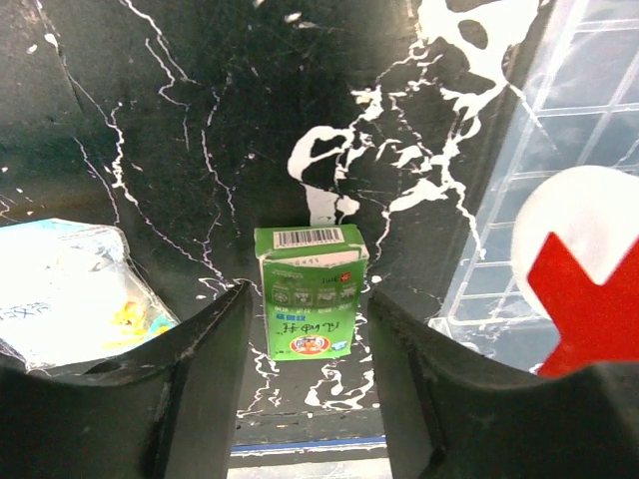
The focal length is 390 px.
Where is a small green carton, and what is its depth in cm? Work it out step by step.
Location: (312, 264)
Endpoints: (263, 294), (361, 290)
Size in the image = sqrt((361 - 263)^2 + (294 - 290)^2) = 98 px
Actual size: about 3.2 cm
Depth = focal length * actual size / size in the image = 390 * 3.2 / 98 = 12.7 cm
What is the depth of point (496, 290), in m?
0.173
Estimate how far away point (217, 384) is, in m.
0.094
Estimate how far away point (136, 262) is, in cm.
14.3
